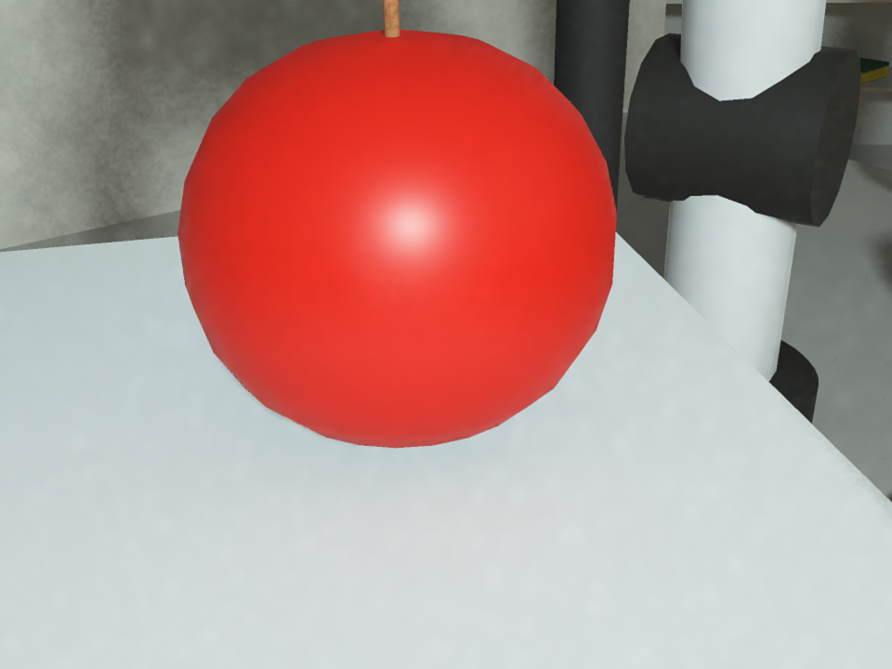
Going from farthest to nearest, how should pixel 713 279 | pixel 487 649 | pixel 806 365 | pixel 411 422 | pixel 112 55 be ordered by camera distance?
pixel 112 55 → pixel 806 365 → pixel 713 279 → pixel 411 422 → pixel 487 649

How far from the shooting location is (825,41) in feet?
5.993

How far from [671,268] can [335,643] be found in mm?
500

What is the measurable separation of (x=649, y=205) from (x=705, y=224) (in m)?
0.449

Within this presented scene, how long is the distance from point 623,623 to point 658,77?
1.519ft

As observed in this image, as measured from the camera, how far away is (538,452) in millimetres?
175

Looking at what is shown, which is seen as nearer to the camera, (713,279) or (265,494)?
(265,494)

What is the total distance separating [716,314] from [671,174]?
0.089 metres

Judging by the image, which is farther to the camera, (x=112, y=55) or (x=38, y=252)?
(x=112, y=55)

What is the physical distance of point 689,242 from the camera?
0.583m

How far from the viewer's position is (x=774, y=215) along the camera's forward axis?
1.818 ft

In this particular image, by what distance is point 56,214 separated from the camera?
0.954 meters

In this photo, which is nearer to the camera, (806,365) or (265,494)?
(265,494)

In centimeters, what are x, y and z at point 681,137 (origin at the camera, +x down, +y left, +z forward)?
(-10.6, -12.7, 54.8)

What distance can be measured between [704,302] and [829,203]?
3.46 inches

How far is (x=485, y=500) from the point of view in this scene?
16.3 centimetres

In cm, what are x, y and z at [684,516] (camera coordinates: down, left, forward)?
(2.8, -3.7, 15.8)

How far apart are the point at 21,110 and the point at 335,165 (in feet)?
2.834

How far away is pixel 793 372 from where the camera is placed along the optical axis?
24.82 inches

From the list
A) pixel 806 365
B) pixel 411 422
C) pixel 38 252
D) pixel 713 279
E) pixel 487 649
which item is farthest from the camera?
pixel 806 365

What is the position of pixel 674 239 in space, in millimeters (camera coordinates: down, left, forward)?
(-56, -134, 597)

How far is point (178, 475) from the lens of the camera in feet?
0.561

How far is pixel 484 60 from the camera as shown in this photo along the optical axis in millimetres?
153
